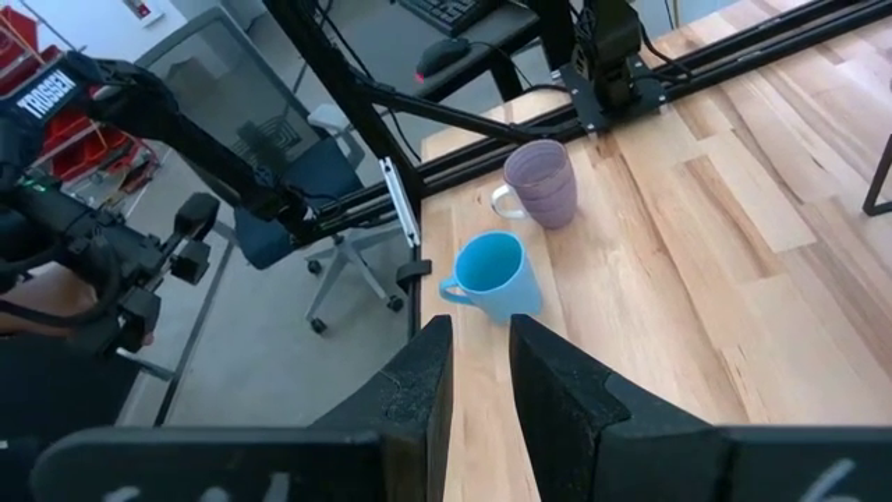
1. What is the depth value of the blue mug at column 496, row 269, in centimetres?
56.7 cm
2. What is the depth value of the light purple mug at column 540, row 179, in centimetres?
60.3 cm
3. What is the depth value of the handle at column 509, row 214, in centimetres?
62.9 cm
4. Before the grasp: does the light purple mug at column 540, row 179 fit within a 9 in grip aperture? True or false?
true
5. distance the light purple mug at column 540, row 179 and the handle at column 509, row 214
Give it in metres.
0.063 m
